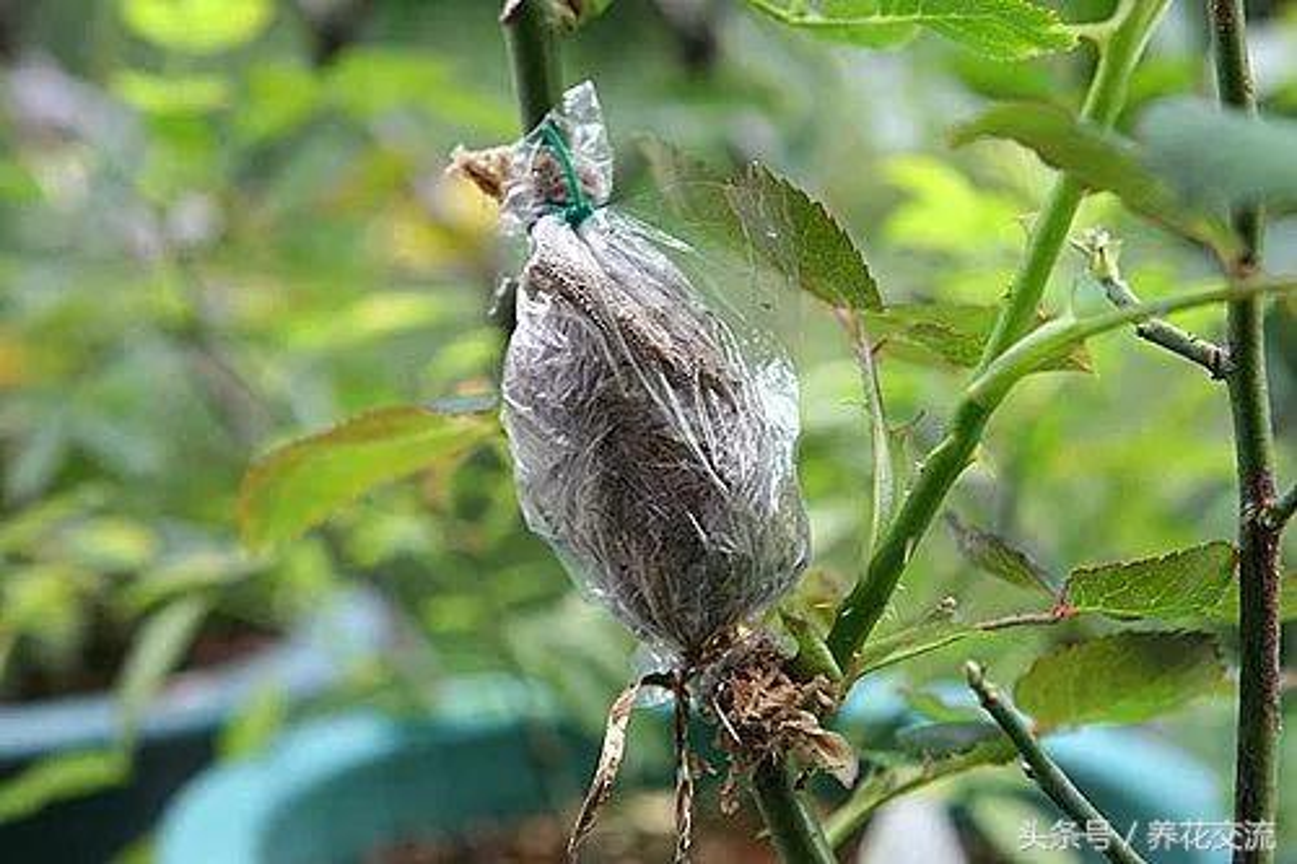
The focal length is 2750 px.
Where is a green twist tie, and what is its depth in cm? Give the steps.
Location: (569, 177)
Edge pixels: (548, 120), (579, 224)
Span in the image = √((579 - 548)² + (224 - 120)²) = 109 px
Real span ≈ 2.0 cm
Distance = focal length × real span / span in the image = 2750 × 2.0 / 109 = 50.5 cm
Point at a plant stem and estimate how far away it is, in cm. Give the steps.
Location: (1147, 328)
Edge pixels: (1080, 242), (1223, 377)
Span in the image = √((1223 - 1080)² + (377 - 242)²) = 197 px
Real span ≈ 3.5 cm
Distance = focal length × real span / span in the image = 2750 × 3.5 / 197 = 48.9 cm
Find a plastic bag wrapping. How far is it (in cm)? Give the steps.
Location: (644, 406)
Edge pixels: (546, 125), (722, 639)
Span in the image = √((722 - 546)² + (639 - 125)²) = 543 px
Real span ≈ 9.9 cm
Distance = focal length × real span / span in the image = 2750 × 9.9 / 543 = 50.1 cm
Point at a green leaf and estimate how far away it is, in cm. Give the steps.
Location: (1098, 164)
Edge pixels: (989, 110), (1233, 237)
Span in the image = √((1233 - 989)² + (237 - 110)²) = 275 px
Real span ≈ 4.2 cm
Distance = focal length × real span / span in the image = 2750 × 4.2 / 275 = 42.0 cm
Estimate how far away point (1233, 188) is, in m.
0.371
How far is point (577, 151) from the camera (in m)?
0.520
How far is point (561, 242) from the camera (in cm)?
50.1
